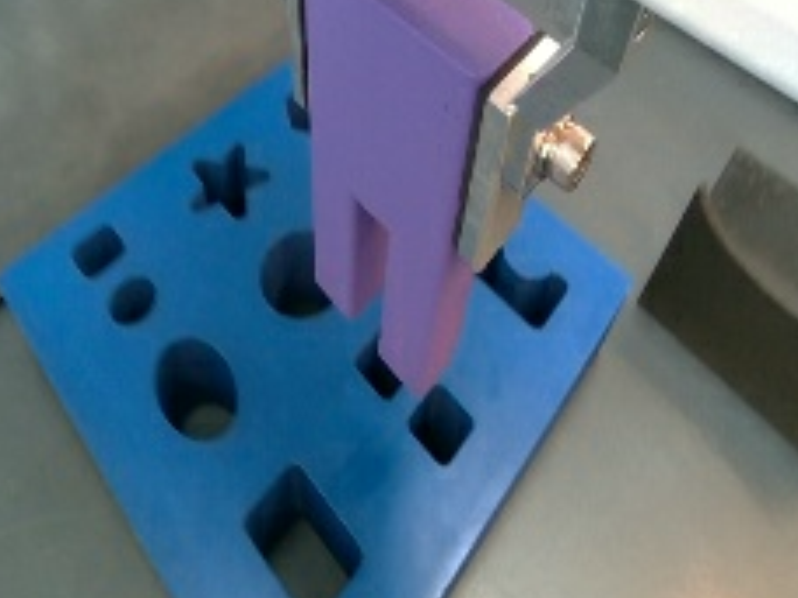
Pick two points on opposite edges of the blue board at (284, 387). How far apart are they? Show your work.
Physical size ≈ 23.6 cm
Endpoints: (46, 241), (493, 516)
Size in pixels = sqrt((493 - 46)^2 + (516 - 241)^2) = 525 px
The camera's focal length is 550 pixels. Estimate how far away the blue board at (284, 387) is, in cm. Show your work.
Depth = focal length * physical size / size in pixels = 550 * 23.6 / 525 = 24.7 cm
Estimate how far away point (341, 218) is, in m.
0.171
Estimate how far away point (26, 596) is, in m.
0.244
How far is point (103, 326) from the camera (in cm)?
25.4
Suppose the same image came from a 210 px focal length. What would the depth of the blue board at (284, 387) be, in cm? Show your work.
Depth = focal length * physical size / size in pixels = 210 * 23.6 / 525 = 9.4 cm
